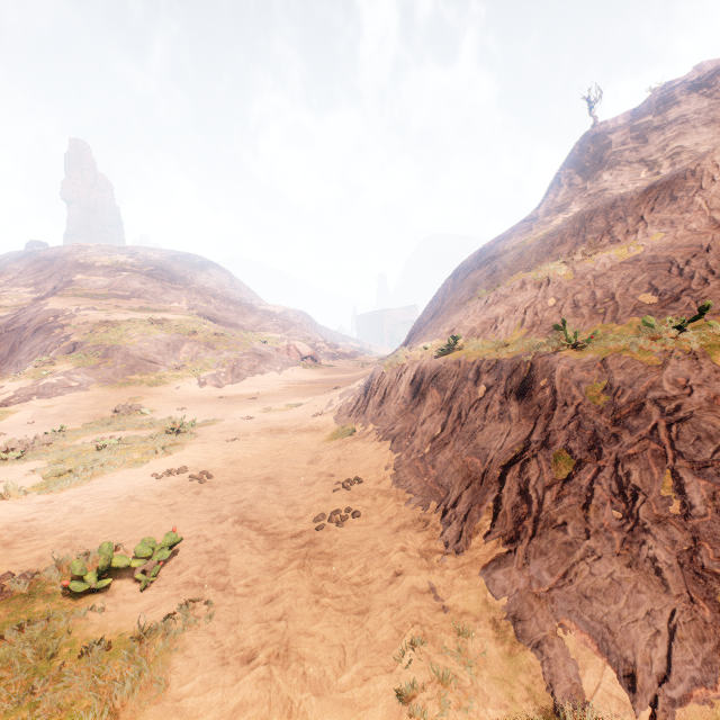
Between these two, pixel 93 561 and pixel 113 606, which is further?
pixel 93 561

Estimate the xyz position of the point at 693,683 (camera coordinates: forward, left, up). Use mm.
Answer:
(2420, -2242, -2174)

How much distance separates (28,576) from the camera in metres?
4.91

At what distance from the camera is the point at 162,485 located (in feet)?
26.9

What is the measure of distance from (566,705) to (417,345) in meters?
12.0

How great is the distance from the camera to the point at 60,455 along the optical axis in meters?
11.3

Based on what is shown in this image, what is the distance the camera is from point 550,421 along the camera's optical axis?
201 inches

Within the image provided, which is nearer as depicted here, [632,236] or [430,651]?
[430,651]

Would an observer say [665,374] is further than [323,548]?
No

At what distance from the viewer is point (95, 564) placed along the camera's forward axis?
17.1 ft

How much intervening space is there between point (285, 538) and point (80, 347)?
3039cm

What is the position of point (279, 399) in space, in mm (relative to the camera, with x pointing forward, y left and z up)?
(20375, 4553, -2260)

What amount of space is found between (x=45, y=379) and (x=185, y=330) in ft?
48.0

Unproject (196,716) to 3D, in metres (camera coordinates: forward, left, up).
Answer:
(2.93, 1.33, -2.89)

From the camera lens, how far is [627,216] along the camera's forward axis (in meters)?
12.2

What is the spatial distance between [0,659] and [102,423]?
49.6 ft

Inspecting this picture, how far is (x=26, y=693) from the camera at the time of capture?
121 inches

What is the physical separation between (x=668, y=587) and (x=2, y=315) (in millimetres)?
57456

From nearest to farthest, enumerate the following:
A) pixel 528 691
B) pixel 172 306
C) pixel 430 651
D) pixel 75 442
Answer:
pixel 528 691 < pixel 430 651 < pixel 75 442 < pixel 172 306

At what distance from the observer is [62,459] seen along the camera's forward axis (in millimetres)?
10828

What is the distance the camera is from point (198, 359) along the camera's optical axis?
100ft

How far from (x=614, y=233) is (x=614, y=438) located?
35.9 ft

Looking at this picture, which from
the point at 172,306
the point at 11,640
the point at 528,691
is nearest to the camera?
the point at 528,691
